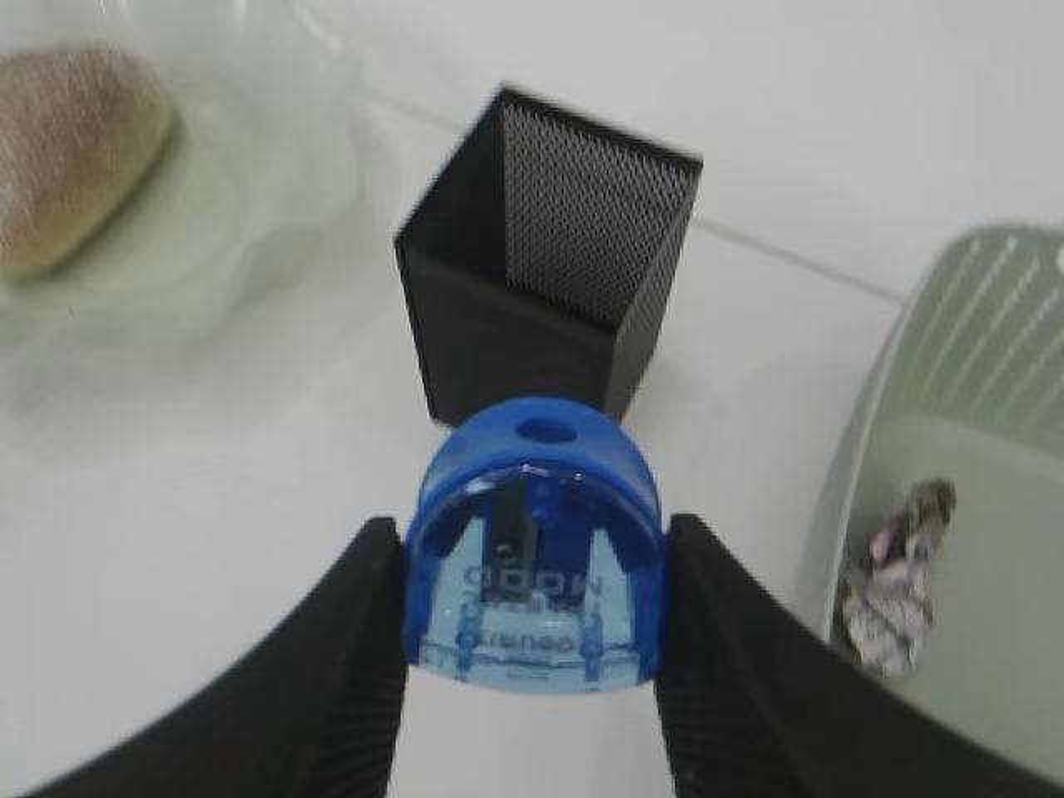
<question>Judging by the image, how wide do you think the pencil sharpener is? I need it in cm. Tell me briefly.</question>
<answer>Roughly 3.4 cm.</answer>
